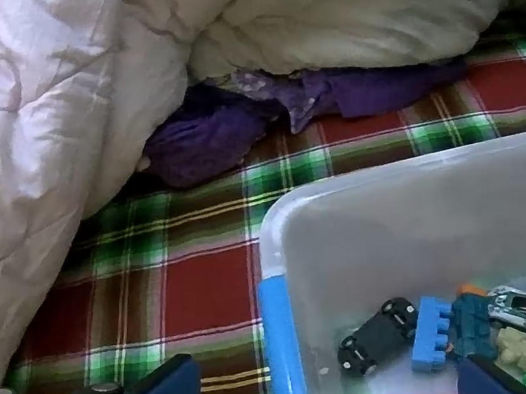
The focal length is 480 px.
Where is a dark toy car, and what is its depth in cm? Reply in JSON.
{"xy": [387, 331], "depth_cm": 34.0}
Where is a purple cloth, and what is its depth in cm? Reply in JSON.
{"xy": [215, 127], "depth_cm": 42.6}
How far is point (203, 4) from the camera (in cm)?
36.8
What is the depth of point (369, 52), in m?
0.422
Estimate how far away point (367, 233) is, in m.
0.283
